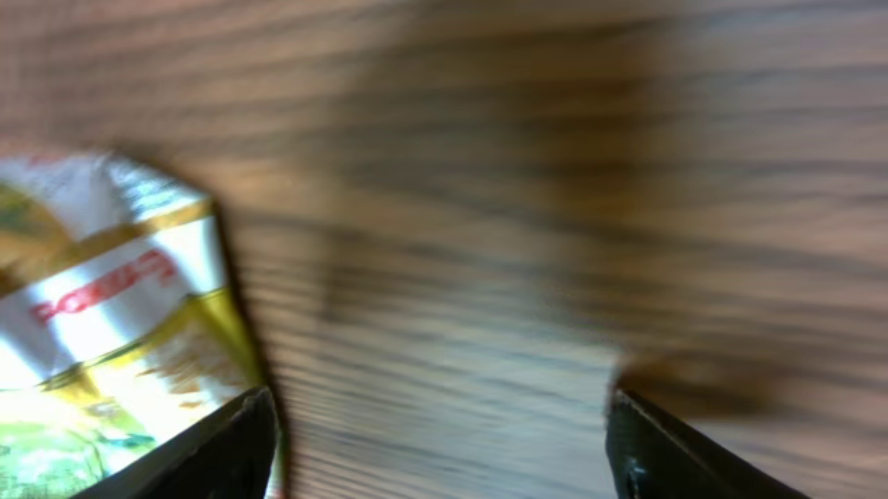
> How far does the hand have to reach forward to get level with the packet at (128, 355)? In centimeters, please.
1.5cm
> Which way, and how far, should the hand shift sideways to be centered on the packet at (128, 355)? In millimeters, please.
Left: 76mm
